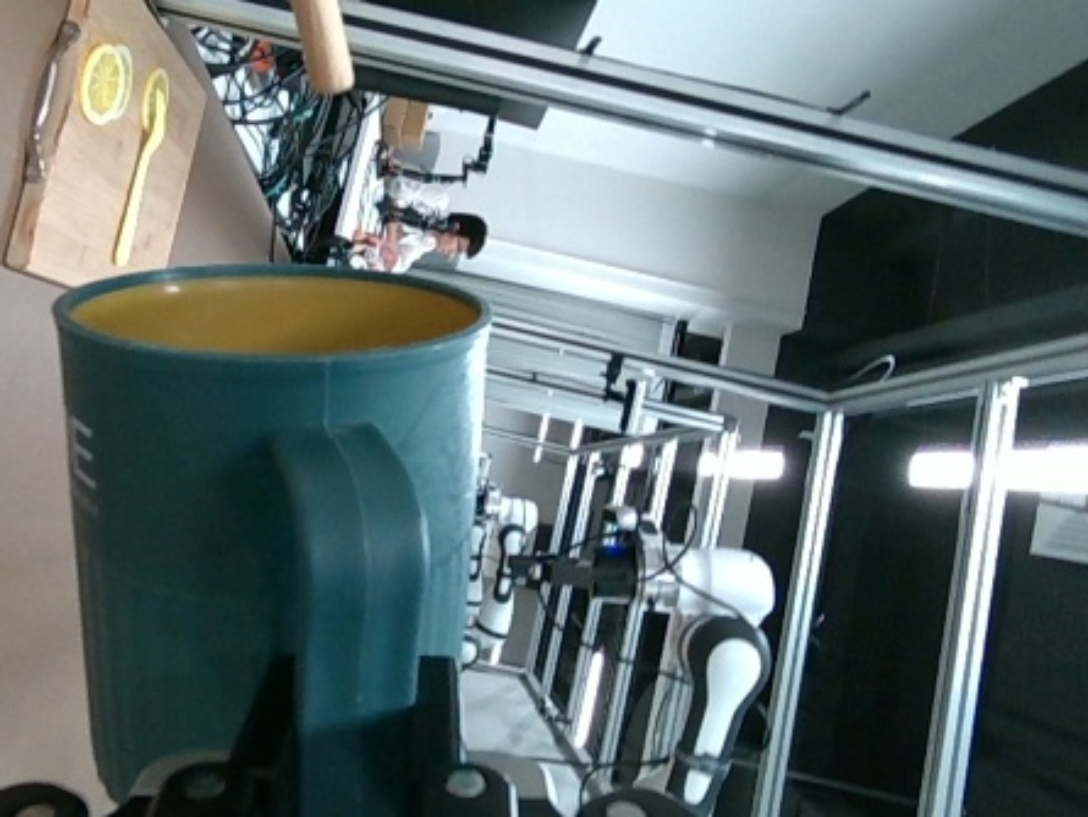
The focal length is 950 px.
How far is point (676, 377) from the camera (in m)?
1.968
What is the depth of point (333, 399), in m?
0.137
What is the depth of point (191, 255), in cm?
114.1
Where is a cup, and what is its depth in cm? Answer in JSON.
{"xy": [277, 419], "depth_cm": 13.5}
